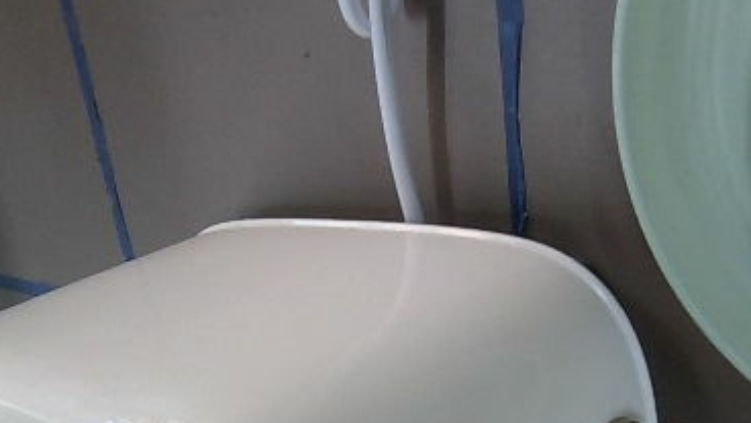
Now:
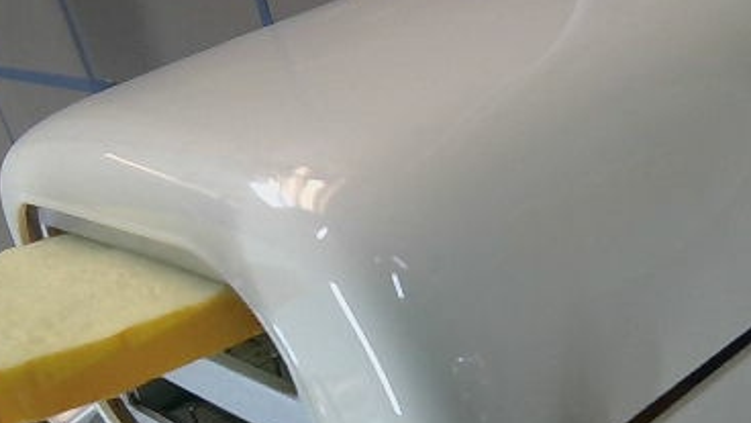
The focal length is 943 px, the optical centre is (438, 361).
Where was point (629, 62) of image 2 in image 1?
[443, 339]
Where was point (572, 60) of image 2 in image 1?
[399, 336]
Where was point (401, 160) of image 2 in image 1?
out of view
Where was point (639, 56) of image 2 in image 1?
[450, 334]
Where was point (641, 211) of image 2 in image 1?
out of view
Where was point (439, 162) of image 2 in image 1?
out of view
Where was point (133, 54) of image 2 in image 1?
out of view
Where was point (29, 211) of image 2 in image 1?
out of view
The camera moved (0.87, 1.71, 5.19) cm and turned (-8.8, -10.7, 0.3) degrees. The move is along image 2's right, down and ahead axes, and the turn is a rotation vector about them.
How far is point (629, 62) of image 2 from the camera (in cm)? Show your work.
In image 1: (443, 339)
Lens distortion: small
Without the rotation = (443, 339) rotated by (8.8, 10.7, -0.3) degrees = (623, 190)
Parallax in y = 190 − 62 = 128 px
Pixels from centre = 190 − 361 = -171 px
Depth = (focal length × move down − pixels from centre × move ahead) ÷ parallax = (943 × 1.71 − (-171) × 5.19) ÷ 128 = (1612.53 − (-887.49)) ÷ 128 = 2500.02 ÷ 128 = 19.5 cm
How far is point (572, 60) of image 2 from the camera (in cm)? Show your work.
In image 1: (399, 336)
Lens distortion: small
Without the rotation = (399, 336) rotated by (8.8, 10.7, -0.3) degrees = (577, 188)
Parallax in y = 188 − 60 = 128 px
Pixels from centre = 188 − 361 = -173 px
Depth = (focal length × move down − pixels from centre × move ahead) ÷ parallax = (943 × 1.71 − (-173) × 5.19) ÷ 128 = (1612.53 − (-897.87)) ÷ 128 = 2510.4 ÷ 128 = 19.6 cm
